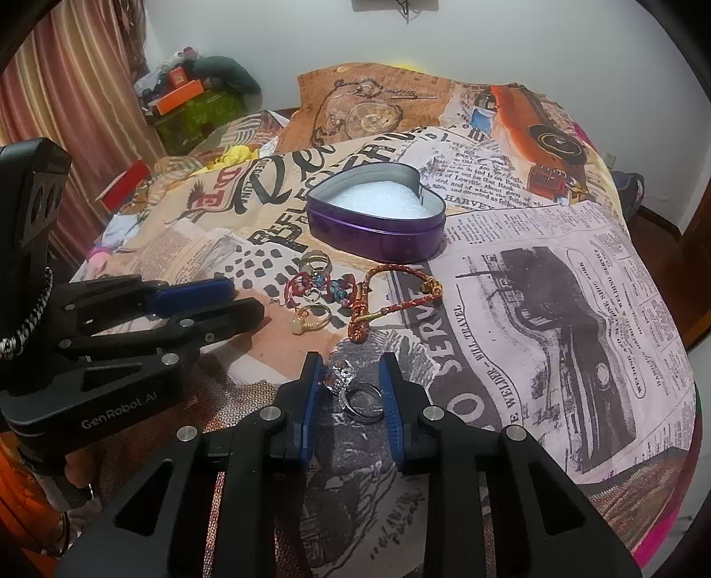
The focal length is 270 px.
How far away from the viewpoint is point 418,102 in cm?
46.3

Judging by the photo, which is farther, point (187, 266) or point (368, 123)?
point (368, 123)

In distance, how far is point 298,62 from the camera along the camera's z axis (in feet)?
3.645

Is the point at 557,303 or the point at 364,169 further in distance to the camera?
the point at 364,169

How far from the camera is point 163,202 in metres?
0.349

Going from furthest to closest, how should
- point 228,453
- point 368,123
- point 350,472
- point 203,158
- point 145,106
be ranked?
point 145,106
point 203,158
point 368,123
point 350,472
point 228,453

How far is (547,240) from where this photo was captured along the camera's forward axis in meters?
0.180

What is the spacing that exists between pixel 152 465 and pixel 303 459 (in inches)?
1.70

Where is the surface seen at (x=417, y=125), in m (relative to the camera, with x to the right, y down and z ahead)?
(0.134, -0.315, 0.432)

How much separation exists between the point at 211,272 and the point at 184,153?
1.702m

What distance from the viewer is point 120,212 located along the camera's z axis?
687mm

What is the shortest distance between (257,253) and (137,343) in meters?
0.130

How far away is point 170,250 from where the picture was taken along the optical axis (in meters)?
0.227

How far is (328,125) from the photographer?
520 mm

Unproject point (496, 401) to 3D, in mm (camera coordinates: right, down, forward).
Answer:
(65, 46, 99)

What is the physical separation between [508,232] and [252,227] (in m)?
0.236

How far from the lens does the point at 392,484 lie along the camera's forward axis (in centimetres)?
8.0
